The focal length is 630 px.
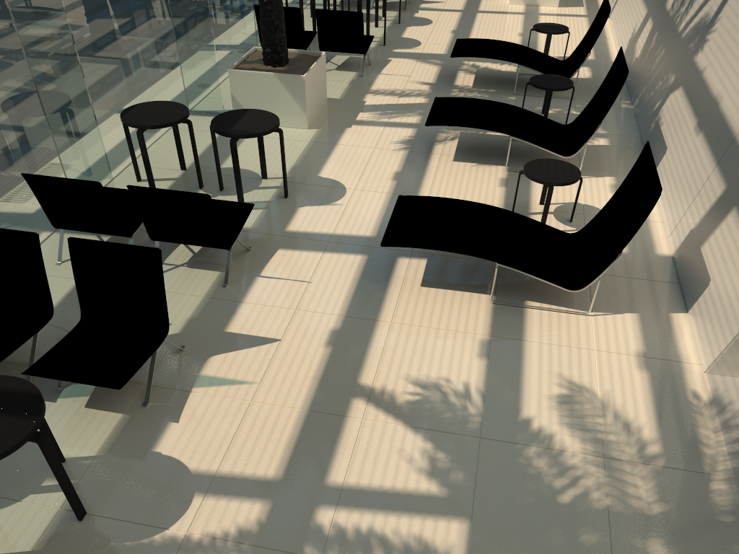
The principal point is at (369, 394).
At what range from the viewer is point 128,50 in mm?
6932

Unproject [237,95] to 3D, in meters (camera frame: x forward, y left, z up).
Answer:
(8.00, 1.68, 3.80)

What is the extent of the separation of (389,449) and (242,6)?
8.61m

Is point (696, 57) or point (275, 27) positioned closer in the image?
point (696, 57)

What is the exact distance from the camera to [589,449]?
4.24m

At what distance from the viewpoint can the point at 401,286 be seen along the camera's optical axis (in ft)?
18.4

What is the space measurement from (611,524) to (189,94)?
760 cm

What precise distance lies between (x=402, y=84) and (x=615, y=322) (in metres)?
6.00

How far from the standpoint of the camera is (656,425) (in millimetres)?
4403

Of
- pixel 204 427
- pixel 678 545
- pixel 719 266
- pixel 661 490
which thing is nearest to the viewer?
pixel 678 545

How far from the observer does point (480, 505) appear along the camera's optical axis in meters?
3.89

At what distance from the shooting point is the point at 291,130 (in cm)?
809

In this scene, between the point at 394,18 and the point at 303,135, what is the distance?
583cm

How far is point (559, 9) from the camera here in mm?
12769

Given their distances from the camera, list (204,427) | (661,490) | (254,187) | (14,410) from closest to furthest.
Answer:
1. (14,410)
2. (661,490)
3. (204,427)
4. (254,187)

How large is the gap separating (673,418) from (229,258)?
150 inches

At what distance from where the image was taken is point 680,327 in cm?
521

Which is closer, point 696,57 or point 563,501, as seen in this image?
point 563,501

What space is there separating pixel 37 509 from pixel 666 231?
6083mm

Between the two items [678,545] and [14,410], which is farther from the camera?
[678,545]

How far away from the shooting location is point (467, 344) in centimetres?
502

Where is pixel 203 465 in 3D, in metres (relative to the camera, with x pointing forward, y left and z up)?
(4.09, 1.08, -0.47)

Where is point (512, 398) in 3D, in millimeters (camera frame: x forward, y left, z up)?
(4582, -1043, -33)
